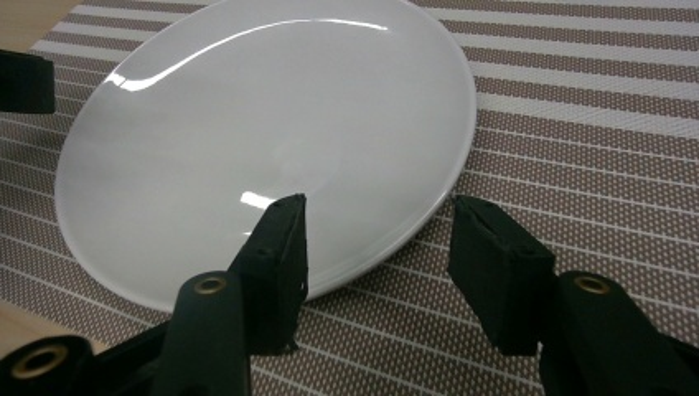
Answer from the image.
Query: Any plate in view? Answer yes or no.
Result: Yes.
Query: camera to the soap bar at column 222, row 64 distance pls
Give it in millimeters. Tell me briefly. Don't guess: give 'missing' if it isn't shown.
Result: missing
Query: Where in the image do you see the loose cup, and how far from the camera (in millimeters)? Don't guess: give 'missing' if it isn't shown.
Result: missing
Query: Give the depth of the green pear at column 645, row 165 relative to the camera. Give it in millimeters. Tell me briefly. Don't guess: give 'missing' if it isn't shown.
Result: missing
